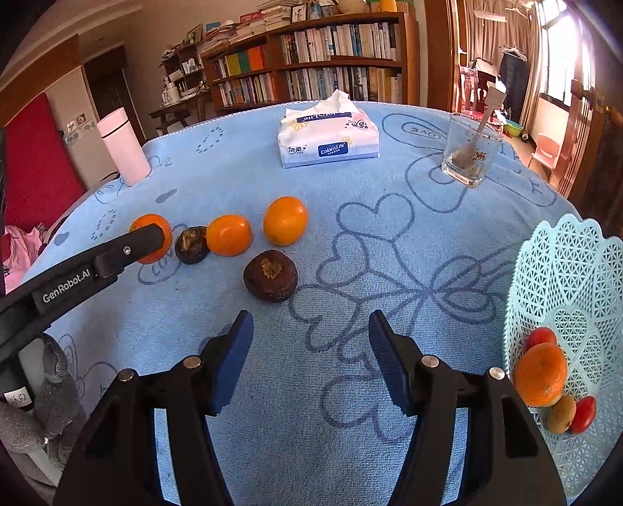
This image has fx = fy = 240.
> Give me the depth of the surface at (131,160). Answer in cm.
It's 34.1 cm away.
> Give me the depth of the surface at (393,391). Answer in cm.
It's 7.5 cm away.
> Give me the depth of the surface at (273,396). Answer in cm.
It's 12.9 cm away.
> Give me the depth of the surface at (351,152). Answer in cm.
It's 27.7 cm away.
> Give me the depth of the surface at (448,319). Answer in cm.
It's 14.3 cm away.
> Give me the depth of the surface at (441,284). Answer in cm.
It's 16.2 cm away.
